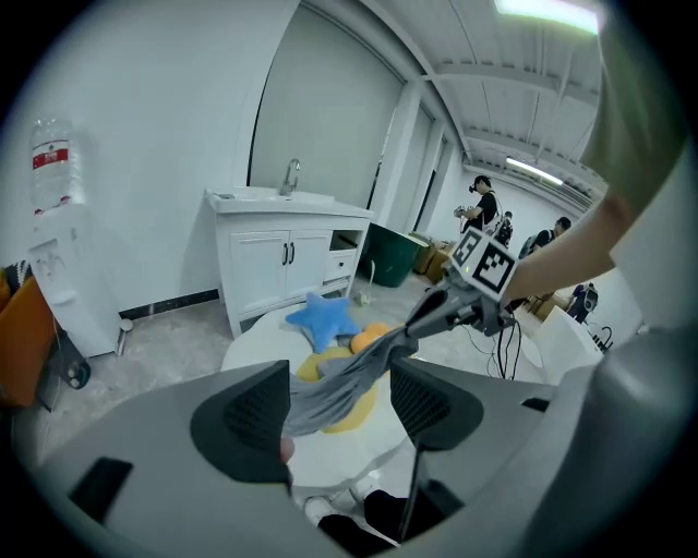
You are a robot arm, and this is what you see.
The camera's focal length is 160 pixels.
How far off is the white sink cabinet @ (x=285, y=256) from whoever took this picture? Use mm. ~830 millimeters.
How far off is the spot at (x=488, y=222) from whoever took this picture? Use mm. ~1430 millimeters.
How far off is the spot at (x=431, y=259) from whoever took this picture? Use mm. ~2300 millimeters.
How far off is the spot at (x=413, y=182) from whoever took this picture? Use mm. ~2298 millimeters.
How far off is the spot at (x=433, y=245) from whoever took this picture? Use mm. ~2194 millimeters.
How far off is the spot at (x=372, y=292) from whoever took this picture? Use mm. ~1687 millimeters.
